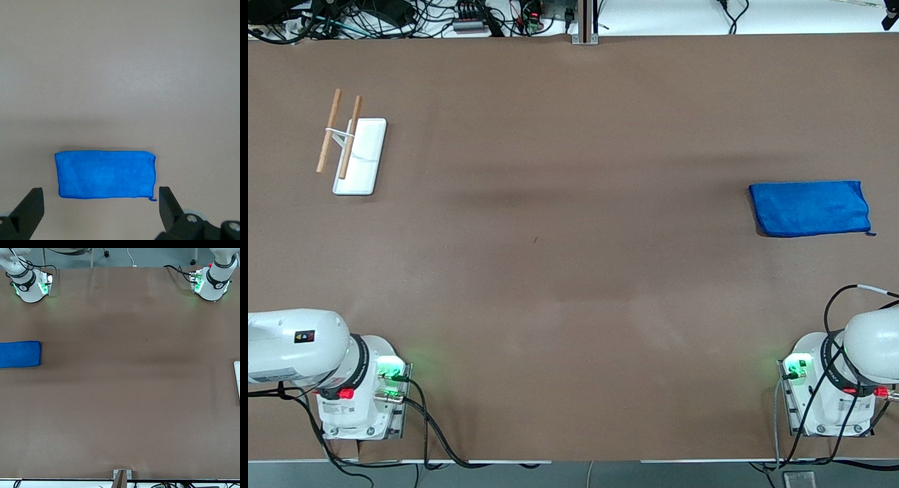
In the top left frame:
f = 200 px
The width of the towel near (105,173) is 14.8 centimetres.
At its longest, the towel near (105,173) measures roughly 29.6 centimetres.
